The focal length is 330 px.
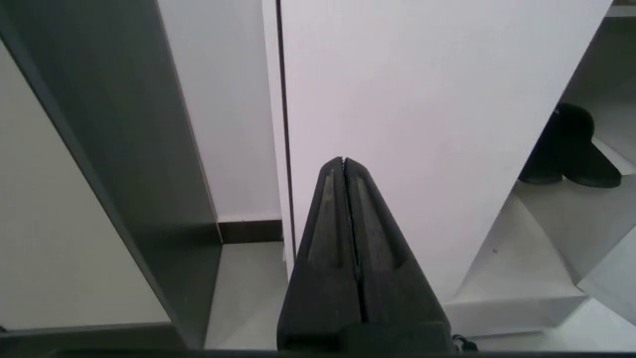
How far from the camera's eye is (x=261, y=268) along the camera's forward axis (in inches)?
28.00

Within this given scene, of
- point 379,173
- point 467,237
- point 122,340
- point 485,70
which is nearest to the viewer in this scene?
point 485,70

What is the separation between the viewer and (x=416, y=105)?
0.882 feet

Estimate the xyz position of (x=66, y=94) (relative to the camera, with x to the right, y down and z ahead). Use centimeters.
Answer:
(-19.8, -7.0, 26.1)

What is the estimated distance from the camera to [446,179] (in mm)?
327

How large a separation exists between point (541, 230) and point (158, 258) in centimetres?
64.4

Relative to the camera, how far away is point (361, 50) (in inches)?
9.25

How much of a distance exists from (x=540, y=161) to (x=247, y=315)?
554 millimetres

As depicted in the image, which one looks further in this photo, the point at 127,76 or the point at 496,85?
the point at 127,76

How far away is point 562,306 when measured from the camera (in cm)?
54.2

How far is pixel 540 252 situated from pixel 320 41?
564 mm

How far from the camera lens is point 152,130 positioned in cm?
41.3

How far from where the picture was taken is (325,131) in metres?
0.28

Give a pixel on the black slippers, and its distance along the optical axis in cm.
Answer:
(568,148), 43.5 cm

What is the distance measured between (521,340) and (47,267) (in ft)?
2.44

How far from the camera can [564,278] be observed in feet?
1.76

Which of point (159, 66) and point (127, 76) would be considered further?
point (159, 66)

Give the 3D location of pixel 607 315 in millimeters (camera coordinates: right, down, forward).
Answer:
(554, 251, 620)
